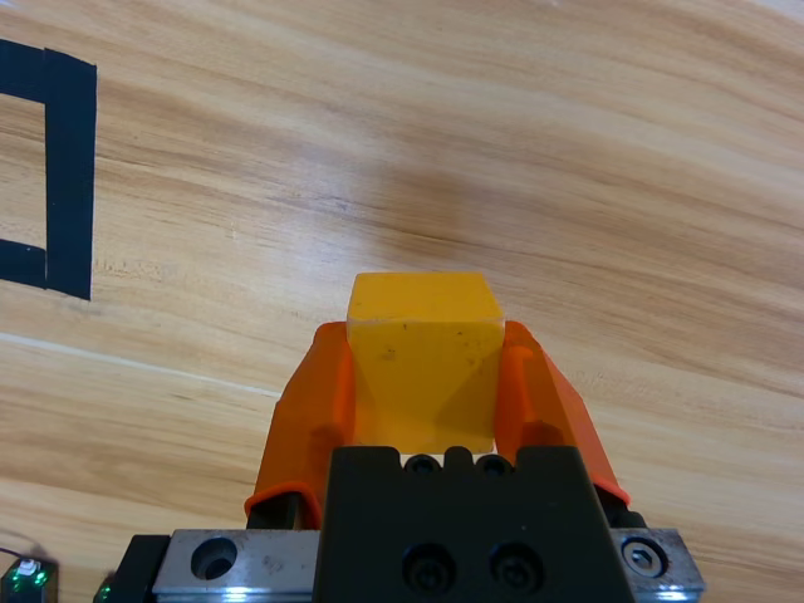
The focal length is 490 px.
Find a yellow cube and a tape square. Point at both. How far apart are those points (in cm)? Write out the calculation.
Yellow cube: at (423, 358), depth ≈ 12.9 cm
Tape square: at (57, 176), depth ≈ 20.7 cm
Difference across the image ≈ 16.8 cm
Depth difference = 20.7 - 12.9 = 7.8 cm
Distance = sqrt(difference across the image^2 + depth difference^2) = sqrt(16.8^2 + 7.8^2) = 18.5 cm
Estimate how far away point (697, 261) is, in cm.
22.4
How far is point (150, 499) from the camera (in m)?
0.275
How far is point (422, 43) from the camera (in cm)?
18.9
